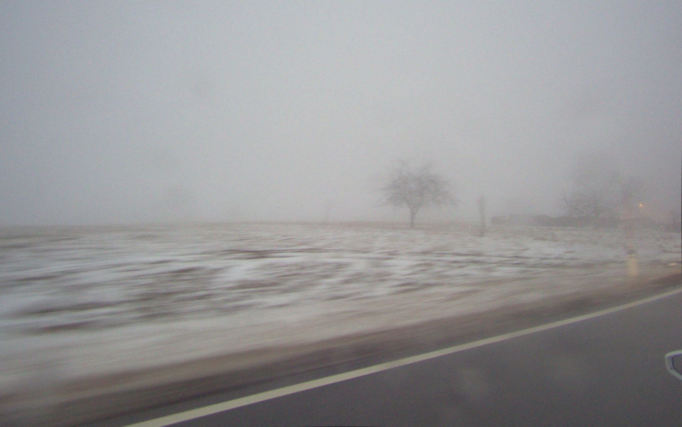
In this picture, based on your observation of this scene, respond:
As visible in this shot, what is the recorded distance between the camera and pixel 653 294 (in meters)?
7.04

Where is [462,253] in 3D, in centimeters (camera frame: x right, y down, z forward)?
(470, 141, 1381)

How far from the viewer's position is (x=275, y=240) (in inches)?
684

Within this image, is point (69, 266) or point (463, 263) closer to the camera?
point (69, 266)

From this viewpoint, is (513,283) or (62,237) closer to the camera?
(513,283)

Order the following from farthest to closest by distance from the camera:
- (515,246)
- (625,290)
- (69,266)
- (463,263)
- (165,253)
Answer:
(515,246)
(165,253)
(463,263)
(69,266)
(625,290)

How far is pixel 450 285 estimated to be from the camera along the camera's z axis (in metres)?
7.54

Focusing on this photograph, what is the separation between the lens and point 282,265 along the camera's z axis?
9643mm

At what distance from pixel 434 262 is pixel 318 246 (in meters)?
5.72

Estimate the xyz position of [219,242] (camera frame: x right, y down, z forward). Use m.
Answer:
(-5.43, 1.10, 15.26)

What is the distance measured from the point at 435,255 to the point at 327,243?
5.21 m

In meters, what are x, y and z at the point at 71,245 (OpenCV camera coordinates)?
(-10.12, 1.05, 12.99)

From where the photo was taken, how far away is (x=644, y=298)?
6825 mm

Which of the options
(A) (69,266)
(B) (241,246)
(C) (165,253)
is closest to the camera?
(A) (69,266)

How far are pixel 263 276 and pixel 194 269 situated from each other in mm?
2200

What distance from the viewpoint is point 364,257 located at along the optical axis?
11.7 m

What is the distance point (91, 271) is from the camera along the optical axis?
8000 millimetres

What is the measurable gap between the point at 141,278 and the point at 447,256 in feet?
31.4

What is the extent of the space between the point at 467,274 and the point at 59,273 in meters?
9.46

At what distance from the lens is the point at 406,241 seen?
56.9ft

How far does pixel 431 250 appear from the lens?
14.4 meters

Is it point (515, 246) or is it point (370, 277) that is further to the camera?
point (515, 246)

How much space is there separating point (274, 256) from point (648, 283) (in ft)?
33.0
